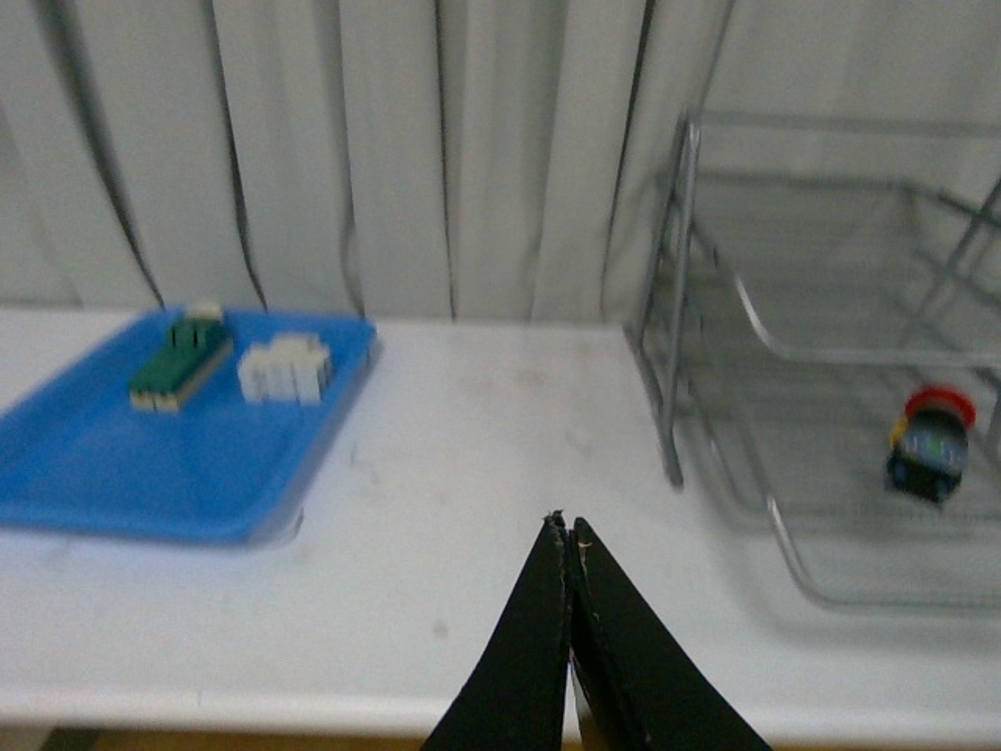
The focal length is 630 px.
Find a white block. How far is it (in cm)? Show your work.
Location: (283, 370)
Endpoints: (238, 368), (332, 368)
Size in pixels = 332 − 238 = 94 px
Real size ≈ 8.3 cm
Distance from the camera = focal length × real size / size in pixels = 630 × 8.3 / 94 = 55.6 cm
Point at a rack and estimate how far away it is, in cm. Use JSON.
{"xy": [676, 351], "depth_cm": 51.5}
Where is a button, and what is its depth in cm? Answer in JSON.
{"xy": [931, 441], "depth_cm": 34.7}
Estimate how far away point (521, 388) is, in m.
0.616
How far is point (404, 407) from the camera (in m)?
0.583
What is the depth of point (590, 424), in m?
0.568
